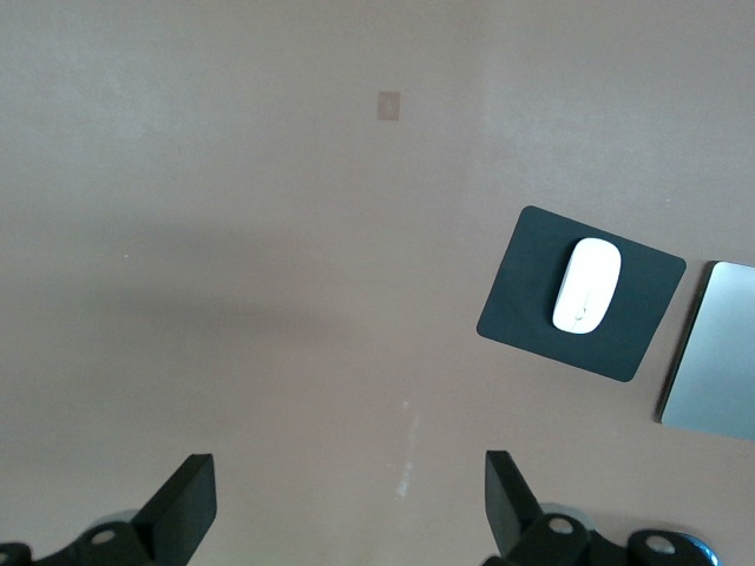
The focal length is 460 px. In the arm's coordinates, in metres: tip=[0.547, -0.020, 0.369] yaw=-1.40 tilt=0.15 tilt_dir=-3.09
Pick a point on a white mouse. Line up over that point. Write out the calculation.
White mouse: pixel (591, 277)
Going straight down, the gripper lands at: (377, 266)
Error right in the image ≈ 0.241 m
Error up in the image ≈ -0.013 m
Image right, in the arm's axes = (cos(yaw), sin(yaw)) = (cos(-1.40), sin(-1.40)) = (0.170, -0.985)
Image up, in the arm's axes = (-sin(yaw), cos(yaw)) = (0.985, 0.170)
Move = error right × image right + error up × image up = 0.241 × (0.170, -0.985) + (-0.013) × (0.985, 0.170) = (0.028, -0.240) m
Target = tip + move = (0.547, -0.020) + (0.028, -0.240) = (0.575, -0.260) m
Distance to move = √(0.028² + (-0.240)²) = 0.242 m
Already lined up (within 0.02 m)? 0.242 ≥ 0.02, so no
